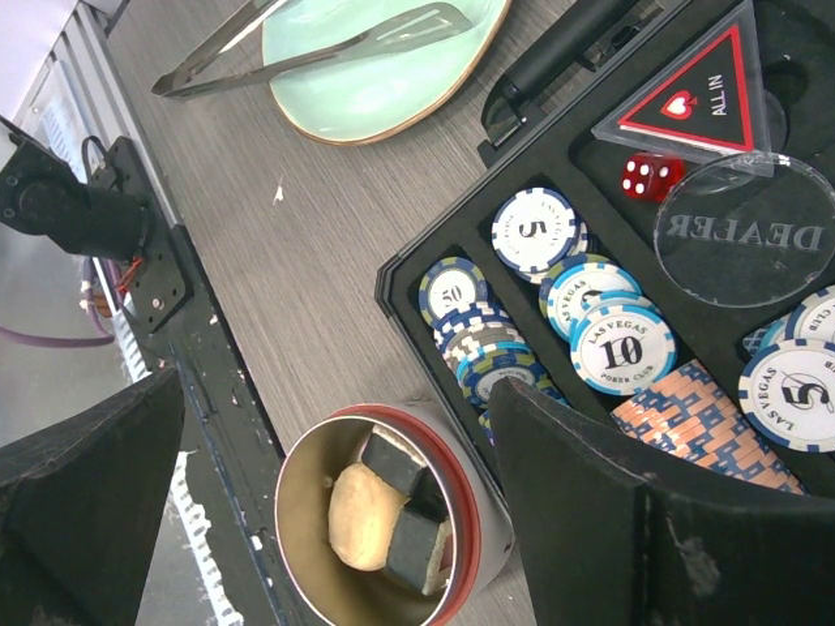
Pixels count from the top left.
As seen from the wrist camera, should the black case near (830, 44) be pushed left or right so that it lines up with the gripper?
left

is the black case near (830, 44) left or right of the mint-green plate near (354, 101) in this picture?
right

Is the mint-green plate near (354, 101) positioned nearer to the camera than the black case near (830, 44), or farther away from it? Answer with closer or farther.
farther

